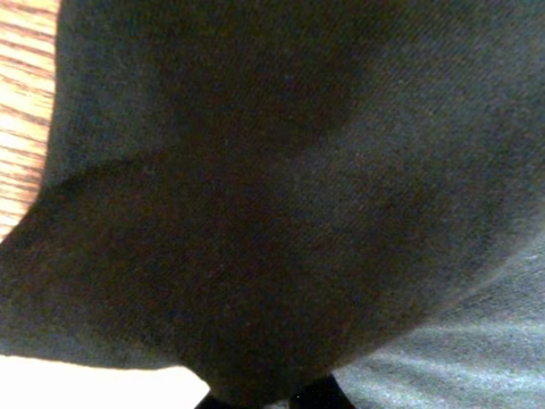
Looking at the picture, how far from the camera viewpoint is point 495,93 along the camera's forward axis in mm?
72

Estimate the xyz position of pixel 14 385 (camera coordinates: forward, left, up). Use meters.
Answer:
(0.129, 0.091, -0.064)

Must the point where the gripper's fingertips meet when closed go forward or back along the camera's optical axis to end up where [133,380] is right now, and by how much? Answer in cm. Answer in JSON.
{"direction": "forward", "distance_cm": 2.8}

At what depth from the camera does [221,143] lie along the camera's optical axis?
0.079 meters

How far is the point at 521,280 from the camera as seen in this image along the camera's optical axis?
0.327ft

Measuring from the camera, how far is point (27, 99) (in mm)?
68

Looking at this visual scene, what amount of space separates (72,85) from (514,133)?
88 mm

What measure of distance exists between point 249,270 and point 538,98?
0.071m

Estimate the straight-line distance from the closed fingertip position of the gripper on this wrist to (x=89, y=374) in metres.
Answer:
0.071

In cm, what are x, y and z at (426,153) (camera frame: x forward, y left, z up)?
(7.9, -3.3, 1.1)

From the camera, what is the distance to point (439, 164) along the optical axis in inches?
3.15

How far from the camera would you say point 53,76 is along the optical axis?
0.067 meters

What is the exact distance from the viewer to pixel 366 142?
79mm

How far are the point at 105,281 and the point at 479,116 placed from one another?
92mm

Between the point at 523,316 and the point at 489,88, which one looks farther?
the point at 523,316

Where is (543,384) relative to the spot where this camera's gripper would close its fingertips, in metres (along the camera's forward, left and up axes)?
(0.033, -0.096, -0.030)

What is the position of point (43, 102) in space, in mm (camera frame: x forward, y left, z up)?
(69, 43, 19)

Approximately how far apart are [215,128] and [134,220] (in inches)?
1.13

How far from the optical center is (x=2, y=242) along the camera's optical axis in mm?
88

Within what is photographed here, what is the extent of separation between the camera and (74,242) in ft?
0.283

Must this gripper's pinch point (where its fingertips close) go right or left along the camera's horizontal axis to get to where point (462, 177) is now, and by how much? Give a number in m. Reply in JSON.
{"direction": "right", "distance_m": 0.042}

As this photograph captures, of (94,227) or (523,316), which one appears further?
(523,316)

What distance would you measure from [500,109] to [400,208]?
2.8cm

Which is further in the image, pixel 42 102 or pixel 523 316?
pixel 523 316
